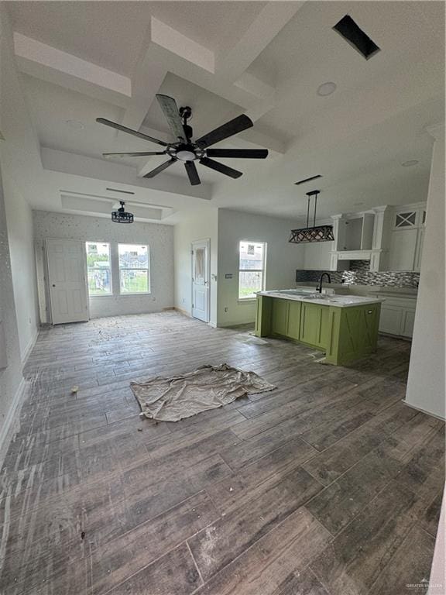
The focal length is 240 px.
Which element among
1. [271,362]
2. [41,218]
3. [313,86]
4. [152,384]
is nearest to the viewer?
[313,86]

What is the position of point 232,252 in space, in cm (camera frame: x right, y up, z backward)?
(22, 104, -545)

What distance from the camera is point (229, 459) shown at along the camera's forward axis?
1.77 metres

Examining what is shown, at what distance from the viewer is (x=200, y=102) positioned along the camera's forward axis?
2217mm

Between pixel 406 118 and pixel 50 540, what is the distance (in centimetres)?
383

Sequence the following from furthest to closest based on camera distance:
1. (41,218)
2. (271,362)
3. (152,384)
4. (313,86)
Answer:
(41,218) > (271,362) > (152,384) > (313,86)

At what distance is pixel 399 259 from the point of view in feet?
16.5

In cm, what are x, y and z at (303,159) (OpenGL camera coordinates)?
(98, 169, -291)

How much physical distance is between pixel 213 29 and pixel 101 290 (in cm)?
600

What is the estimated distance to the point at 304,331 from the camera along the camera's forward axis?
410cm

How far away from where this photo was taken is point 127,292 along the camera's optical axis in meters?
6.68

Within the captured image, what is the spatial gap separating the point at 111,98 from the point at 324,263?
19.0 ft

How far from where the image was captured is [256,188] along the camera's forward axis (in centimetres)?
392

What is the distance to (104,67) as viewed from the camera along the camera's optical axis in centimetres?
183

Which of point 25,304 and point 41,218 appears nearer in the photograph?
point 25,304

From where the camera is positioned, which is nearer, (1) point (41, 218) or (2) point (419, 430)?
(2) point (419, 430)

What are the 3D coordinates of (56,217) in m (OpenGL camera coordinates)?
(-3.92, 1.89, -5.59)

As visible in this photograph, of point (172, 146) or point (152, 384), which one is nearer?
point (172, 146)

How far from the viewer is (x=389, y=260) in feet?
17.1

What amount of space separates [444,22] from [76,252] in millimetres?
6532

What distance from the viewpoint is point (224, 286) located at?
5.41m

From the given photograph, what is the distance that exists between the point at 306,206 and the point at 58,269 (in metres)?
5.80

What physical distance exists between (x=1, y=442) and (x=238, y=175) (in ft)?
10.6
